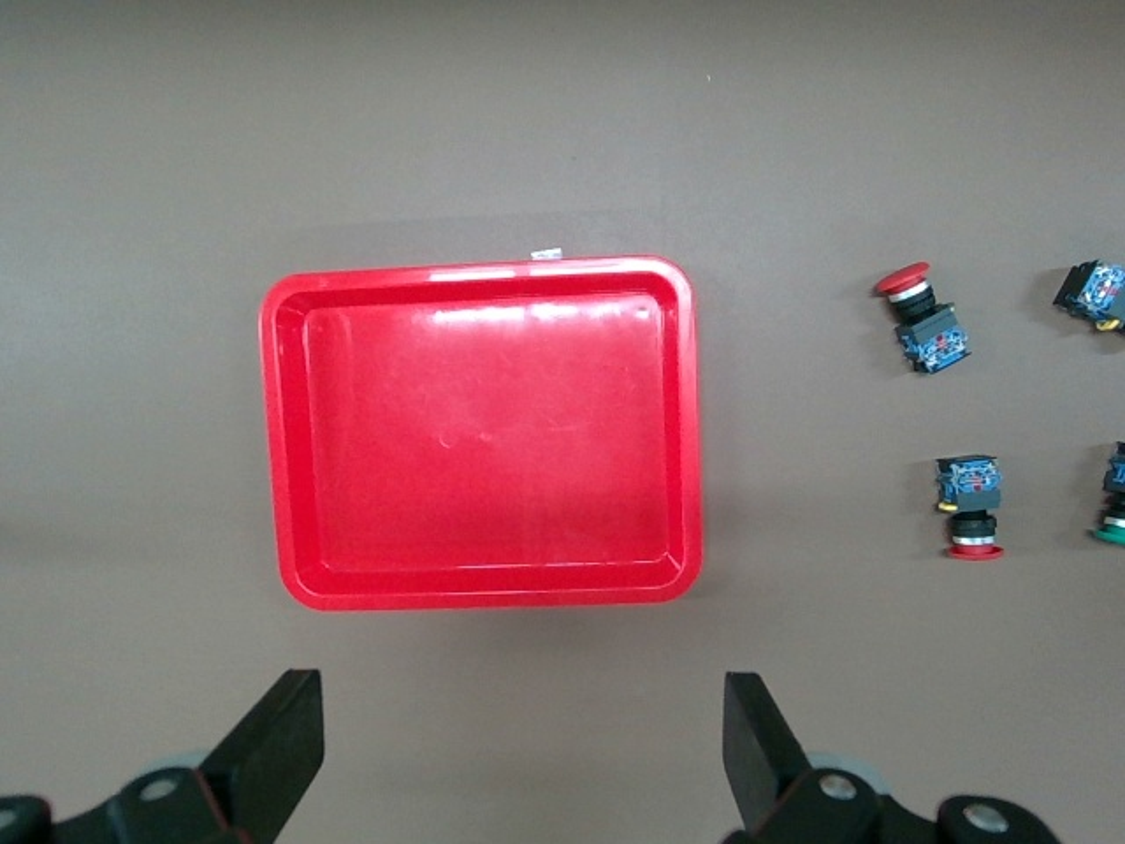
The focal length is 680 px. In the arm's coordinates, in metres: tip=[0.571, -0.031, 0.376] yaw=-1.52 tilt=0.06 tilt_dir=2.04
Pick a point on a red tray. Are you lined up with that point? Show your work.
Red tray: at (486, 426)
Where the gripper would land: (583, 453)
Error right in the picture ≈ -0.077 m
Error up in the picture ≈ 0.022 m
Picture right, in the arm's axes = (cos(yaw), sin(yaw)) = (cos(-1.52), sin(-1.52)) = (0.051, -0.999)
Picture up, in the arm's axes = (-sin(yaw), cos(yaw)) = (0.999, 0.051)
Move = error right × picture right + error up × picture up = -0.077 × (0.051, -0.999) + 0.022 × (0.999, 0.051) = (0.018, 0.078) m
Target = tip + move = (0.571, -0.031) + (0.018, 0.078) = (0.589, 0.047) m
Length of the move = √(0.018² + 0.078²) = 0.080 m
Lined up (within 0.02 m)? 0.080 ≥ 0.02, so no
